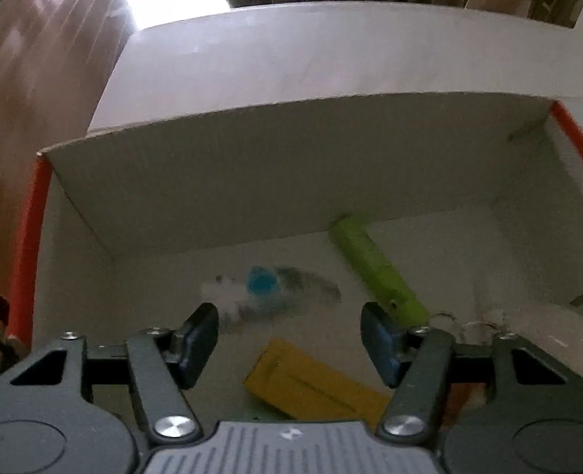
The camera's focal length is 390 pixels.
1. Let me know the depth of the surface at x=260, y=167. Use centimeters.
19.7
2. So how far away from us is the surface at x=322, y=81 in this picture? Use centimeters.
34.1
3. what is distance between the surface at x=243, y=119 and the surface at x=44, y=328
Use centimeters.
12.3
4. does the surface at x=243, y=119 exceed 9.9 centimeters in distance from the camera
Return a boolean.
True
